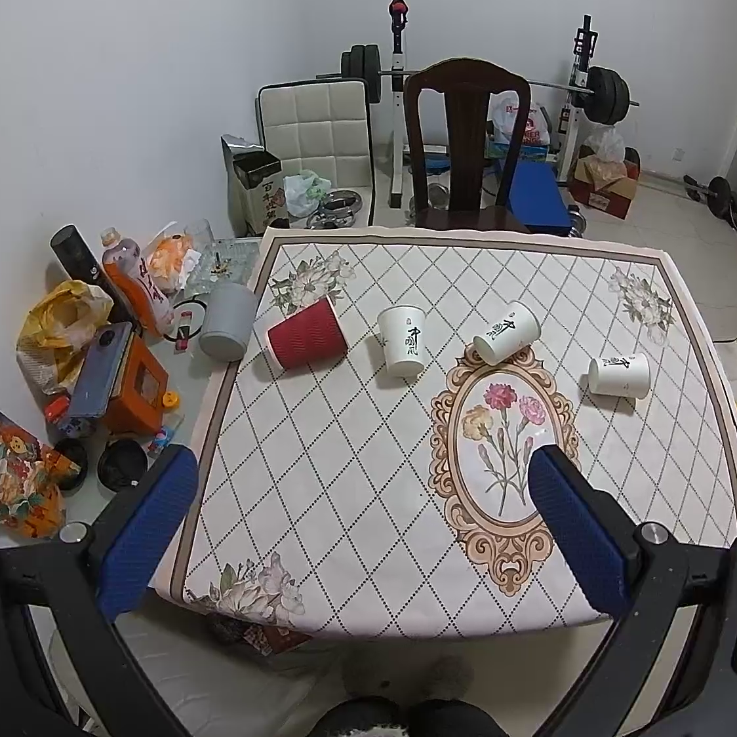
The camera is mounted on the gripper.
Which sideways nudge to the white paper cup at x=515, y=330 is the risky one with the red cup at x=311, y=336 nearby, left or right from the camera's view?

left

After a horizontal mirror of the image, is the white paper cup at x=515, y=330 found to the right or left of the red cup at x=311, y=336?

left

